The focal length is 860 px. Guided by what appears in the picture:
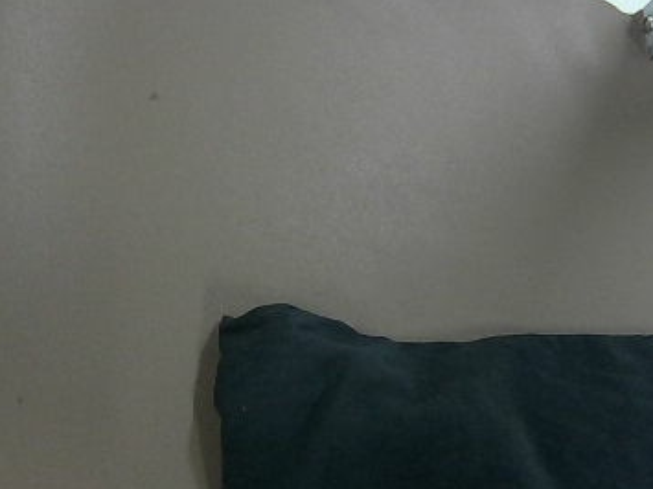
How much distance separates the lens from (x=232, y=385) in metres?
0.295

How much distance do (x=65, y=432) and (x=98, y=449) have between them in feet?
0.038

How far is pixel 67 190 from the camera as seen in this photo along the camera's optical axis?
0.308 m

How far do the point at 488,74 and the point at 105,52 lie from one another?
0.174 metres

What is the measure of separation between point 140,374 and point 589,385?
0.181 metres

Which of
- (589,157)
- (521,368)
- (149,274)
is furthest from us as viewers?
(589,157)

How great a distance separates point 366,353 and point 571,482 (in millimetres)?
96

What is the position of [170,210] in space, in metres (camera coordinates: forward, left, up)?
(0.319, 0.057, 0.012)

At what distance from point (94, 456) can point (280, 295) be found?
8.8cm

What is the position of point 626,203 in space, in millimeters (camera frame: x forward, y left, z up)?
(402, -144, 20)

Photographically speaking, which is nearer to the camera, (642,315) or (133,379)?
(133,379)

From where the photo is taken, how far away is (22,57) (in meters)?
0.323

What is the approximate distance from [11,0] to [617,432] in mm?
290

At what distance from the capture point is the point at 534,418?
32.7cm

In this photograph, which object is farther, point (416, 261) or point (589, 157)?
point (589, 157)

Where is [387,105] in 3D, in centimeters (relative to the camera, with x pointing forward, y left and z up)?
(37.4, -2.7, 6.1)

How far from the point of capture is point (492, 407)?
311 millimetres

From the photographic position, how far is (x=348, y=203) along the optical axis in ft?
1.140

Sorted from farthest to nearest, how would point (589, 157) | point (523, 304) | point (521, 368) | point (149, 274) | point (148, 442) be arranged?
point (589, 157)
point (523, 304)
point (521, 368)
point (149, 274)
point (148, 442)

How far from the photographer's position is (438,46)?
1.309ft

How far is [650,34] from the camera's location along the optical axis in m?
0.443

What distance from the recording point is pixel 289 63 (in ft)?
1.196

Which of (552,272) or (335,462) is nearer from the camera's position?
(335,462)
